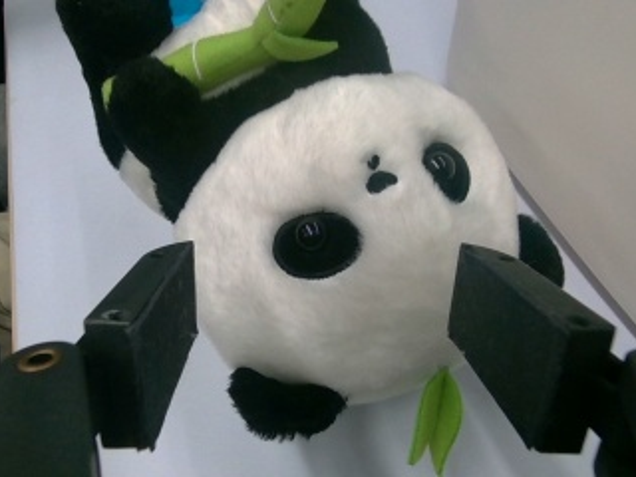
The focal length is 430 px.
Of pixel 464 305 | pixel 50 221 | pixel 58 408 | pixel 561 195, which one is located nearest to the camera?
pixel 58 408

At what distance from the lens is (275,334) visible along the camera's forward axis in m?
0.14

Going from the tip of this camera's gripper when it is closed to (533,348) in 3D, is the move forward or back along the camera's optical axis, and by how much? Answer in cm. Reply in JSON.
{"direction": "back", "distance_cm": 3.6}

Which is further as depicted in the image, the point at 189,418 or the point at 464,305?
the point at 189,418

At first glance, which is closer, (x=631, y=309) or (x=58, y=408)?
(x=58, y=408)

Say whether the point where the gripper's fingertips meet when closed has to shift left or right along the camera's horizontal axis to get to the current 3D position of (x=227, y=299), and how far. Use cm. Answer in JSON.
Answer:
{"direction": "left", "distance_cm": 2.9}

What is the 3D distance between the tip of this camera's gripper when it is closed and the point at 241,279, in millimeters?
35

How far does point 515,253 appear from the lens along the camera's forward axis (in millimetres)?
155

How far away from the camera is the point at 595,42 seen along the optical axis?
0.18m

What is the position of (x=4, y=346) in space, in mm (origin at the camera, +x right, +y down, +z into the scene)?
(-258, 89, 333)

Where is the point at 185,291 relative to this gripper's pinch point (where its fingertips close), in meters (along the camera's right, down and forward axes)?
(-0.029, 0.005, -0.018)

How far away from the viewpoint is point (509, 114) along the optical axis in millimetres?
245

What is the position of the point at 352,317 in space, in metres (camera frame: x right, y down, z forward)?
(0.010, 0.024, 0.133)

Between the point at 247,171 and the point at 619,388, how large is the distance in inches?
4.23

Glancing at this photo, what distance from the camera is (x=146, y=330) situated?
0.228 ft

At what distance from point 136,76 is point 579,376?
16.0cm

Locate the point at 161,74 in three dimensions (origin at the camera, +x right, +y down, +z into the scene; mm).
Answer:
(-59, -62, 158)

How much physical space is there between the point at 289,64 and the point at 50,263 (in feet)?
0.62

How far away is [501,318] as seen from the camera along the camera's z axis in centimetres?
8.6

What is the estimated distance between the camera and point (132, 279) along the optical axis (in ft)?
0.27

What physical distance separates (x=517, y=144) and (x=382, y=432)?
16.9cm

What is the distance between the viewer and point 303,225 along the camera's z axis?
0.13 meters

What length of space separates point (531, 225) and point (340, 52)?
0.10 m

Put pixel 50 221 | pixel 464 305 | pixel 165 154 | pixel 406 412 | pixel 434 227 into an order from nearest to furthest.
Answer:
1. pixel 464 305
2. pixel 434 227
3. pixel 165 154
4. pixel 406 412
5. pixel 50 221

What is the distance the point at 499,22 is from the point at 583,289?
0.14 meters

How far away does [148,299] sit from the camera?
2.90 inches

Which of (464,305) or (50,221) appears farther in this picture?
(50,221)
